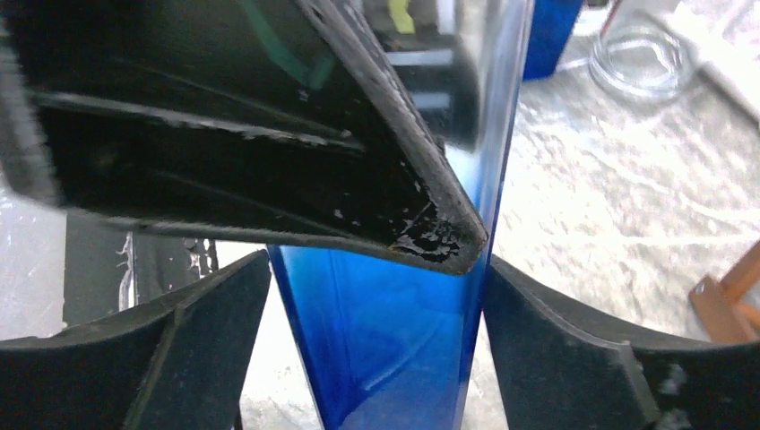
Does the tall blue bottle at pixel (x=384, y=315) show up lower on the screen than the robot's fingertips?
yes
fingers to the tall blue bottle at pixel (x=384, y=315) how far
2.9 centimetres
